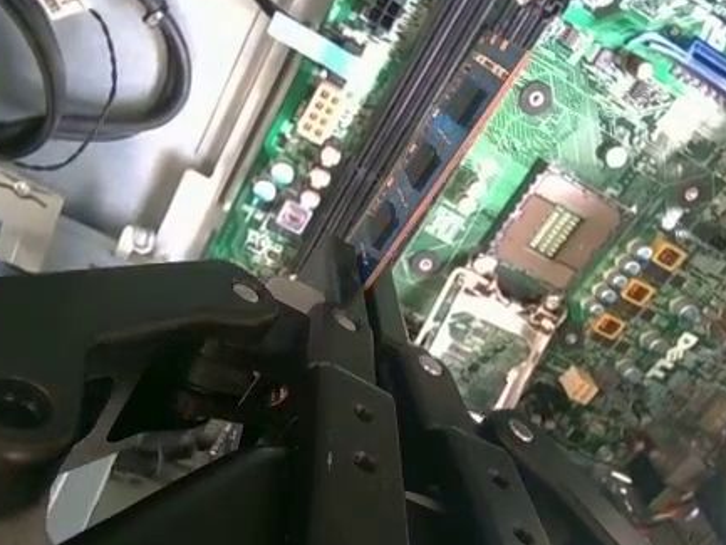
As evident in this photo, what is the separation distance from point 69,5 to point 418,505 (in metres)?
0.215

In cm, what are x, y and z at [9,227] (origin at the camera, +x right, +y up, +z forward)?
(-11.6, 1.5, 21.1)

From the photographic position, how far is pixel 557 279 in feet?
0.903

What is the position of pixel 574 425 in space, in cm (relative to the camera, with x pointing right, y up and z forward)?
(9.9, -7.2, 31.3)

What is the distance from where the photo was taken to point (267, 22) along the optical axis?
24.3cm

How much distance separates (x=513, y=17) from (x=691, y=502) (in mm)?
214

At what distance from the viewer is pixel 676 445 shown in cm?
30.3

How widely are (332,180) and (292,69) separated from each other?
0.042m

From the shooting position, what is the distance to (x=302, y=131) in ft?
0.769

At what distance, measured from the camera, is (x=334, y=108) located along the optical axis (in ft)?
0.762

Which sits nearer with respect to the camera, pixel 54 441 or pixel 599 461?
pixel 54 441

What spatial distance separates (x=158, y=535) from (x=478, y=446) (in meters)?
0.049

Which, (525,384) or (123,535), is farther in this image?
(525,384)

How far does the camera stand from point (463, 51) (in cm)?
23.1

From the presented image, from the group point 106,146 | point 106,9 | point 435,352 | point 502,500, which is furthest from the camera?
point 435,352

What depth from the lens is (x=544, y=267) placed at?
0.273 metres

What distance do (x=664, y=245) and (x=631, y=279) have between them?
0.019 m

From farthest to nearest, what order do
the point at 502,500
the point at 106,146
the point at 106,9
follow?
the point at 106,146 → the point at 106,9 → the point at 502,500

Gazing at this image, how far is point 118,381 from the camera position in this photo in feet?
0.288

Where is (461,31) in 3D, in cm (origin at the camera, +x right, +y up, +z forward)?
(3.3, 8.1, 22.9)

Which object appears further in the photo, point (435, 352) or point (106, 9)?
point (435, 352)

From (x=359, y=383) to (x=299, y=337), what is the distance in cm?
1.8

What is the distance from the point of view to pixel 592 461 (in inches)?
12.73
